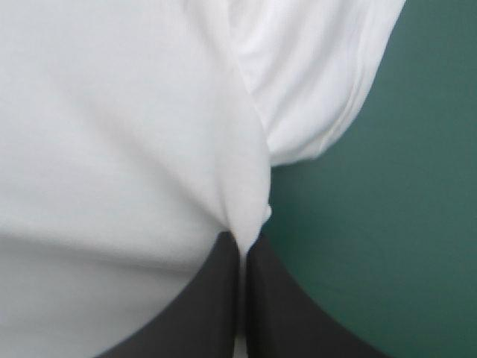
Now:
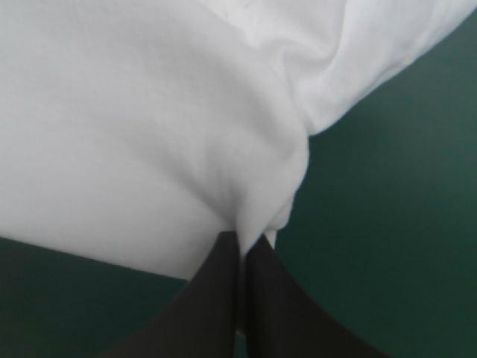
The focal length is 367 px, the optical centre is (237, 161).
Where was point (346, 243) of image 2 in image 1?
out of view
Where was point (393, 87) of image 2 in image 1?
hidden
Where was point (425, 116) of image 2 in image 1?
hidden
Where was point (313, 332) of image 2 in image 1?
on the gripper
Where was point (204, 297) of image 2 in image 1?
on the gripper
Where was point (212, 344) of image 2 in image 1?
on the gripper
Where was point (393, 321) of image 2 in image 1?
out of view
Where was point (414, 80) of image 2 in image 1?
hidden
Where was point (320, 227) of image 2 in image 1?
out of view
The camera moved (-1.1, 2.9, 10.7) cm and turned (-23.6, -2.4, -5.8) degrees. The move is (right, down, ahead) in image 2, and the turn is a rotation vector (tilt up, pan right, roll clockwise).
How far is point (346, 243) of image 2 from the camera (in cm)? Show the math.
Same point in image 1: out of view, so can't triangulate
Depth ~ 16.9 cm
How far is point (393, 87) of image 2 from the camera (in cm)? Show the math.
Same point in image 1: hidden, so can't triangulate
Depth ~ 14.3 cm
